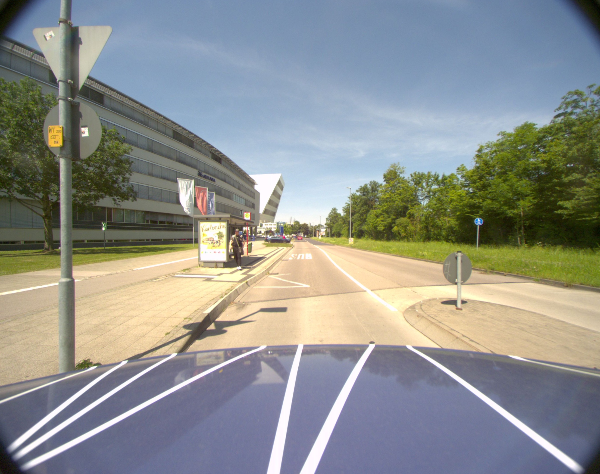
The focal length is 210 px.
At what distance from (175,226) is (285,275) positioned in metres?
30.2

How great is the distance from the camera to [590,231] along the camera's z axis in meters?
14.6

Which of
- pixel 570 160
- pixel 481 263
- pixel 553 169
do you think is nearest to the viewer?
pixel 481 263

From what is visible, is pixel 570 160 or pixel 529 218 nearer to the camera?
pixel 570 160

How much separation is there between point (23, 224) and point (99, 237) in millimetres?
5392

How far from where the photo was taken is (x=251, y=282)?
753 centimetres

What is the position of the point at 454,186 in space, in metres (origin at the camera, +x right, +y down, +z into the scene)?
(21.02, -7.29, 28.89)

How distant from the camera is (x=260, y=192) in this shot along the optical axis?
7906 cm

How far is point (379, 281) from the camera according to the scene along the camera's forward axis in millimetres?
7998

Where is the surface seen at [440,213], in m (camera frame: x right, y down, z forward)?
(22.03, -4.05, 33.39)

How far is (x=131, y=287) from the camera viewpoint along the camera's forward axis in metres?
6.28

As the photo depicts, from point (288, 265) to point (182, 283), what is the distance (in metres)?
6.67

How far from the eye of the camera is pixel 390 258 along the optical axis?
55.7 feet

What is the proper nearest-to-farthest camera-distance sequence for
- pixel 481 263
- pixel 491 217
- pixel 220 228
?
pixel 220 228 → pixel 481 263 → pixel 491 217

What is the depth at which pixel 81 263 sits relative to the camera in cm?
1058

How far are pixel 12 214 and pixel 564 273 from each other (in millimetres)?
37690

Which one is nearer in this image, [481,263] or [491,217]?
[481,263]

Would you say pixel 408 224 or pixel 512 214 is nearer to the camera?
pixel 512 214

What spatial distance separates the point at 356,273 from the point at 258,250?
44.1ft

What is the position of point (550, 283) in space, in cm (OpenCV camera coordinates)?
(888, 157, 751)

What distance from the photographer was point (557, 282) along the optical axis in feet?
24.5

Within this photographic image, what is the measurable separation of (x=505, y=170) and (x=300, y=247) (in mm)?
23633

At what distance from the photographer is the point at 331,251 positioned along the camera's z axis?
22498 mm
